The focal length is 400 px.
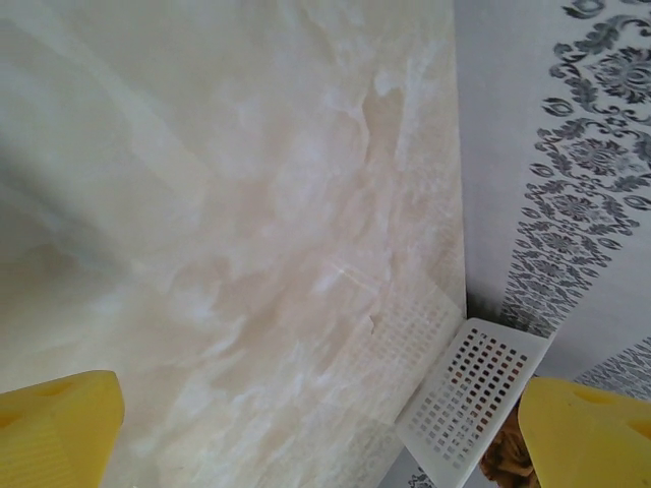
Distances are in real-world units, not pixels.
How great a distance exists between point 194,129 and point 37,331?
0.206ft

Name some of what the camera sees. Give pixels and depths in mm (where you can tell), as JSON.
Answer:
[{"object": "pants", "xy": [504, 463]}, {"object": "basket", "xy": [468, 397], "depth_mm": 506}]

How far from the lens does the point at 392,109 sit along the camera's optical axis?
0.550 feet

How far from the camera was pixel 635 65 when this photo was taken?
0.166 m

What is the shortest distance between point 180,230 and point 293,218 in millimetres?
48

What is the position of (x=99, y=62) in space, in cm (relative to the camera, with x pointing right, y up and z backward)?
(-4.4, 3.7, -7.9)

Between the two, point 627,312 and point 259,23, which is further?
point 627,312

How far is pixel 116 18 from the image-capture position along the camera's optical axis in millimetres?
77

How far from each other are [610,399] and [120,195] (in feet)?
0.376

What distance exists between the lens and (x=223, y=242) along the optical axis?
0.130 m

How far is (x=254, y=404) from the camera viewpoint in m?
0.202

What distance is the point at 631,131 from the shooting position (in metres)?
0.194

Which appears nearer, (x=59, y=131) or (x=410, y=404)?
(x=59, y=131)

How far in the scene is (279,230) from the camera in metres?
0.149

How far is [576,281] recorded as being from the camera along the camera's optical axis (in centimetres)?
36.1

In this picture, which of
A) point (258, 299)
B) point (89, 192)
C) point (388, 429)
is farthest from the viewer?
point (388, 429)

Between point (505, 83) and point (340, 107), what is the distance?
12.2cm

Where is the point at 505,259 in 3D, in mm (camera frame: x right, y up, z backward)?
(193, -13, -412)
